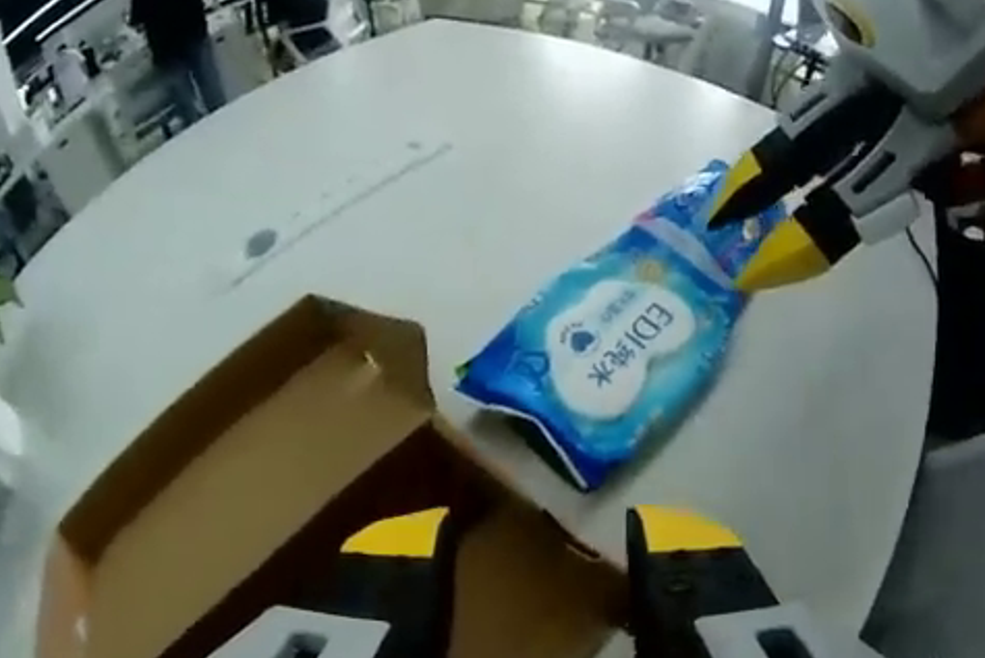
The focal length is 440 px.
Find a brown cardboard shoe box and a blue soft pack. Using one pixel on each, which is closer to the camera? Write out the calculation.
Brown cardboard shoe box: pixel (312, 436), depth ≈ 19.4 cm
Blue soft pack: pixel (612, 351), depth ≈ 26.5 cm
Comparison: 19.4 < 26.5
Closer: brown cardboard shoe box
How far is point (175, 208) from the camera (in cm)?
43.3
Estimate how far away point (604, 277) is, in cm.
29.9
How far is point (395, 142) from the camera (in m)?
0.489
